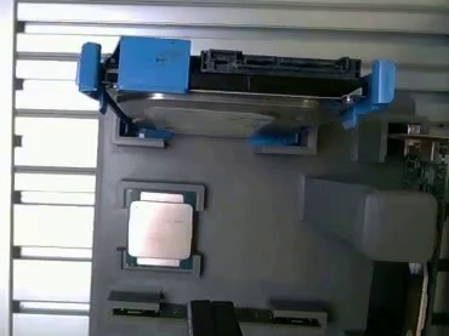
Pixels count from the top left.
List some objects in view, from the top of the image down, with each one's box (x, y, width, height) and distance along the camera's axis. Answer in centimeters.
1. gray plastic block: [351, 119, 37, 44]; 30.9 cm
2. gray plastic block: [302, 177, 135, 85]; 19.2 cm

